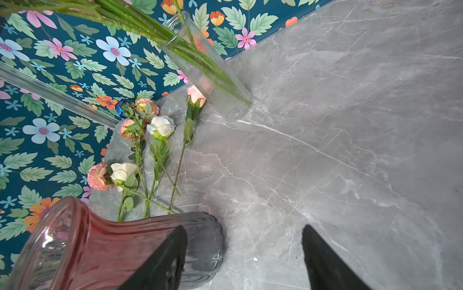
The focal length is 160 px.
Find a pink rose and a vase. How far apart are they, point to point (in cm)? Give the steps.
Pink rose: at (95, 178), depth ≈ 49.1 cm
Vase: at (198, 61), depth ≈ 27.5 cm
Difference across the image ≈ 43.5 cm
Depth difference = 49.1 - 27.5 = 21.6 cm
Total distance = √(difference across the image² + depth difference²) = √(43.5² + 21.6²) = 48.6 cm
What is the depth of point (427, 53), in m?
0.244
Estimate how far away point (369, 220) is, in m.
0.208
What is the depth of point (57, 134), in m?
0.615
